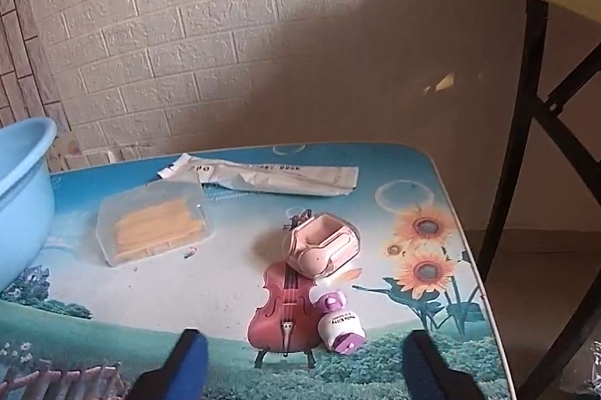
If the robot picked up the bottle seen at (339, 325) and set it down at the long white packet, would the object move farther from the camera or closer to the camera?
farther
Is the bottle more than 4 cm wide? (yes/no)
no
